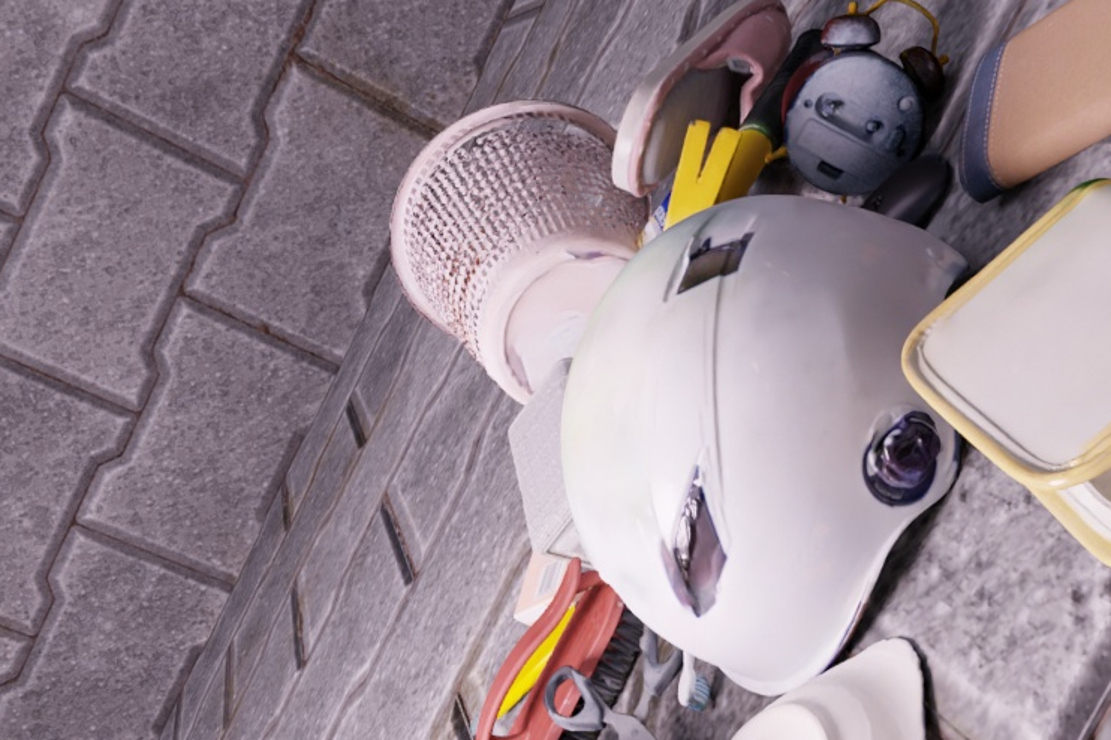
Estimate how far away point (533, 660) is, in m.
1.00
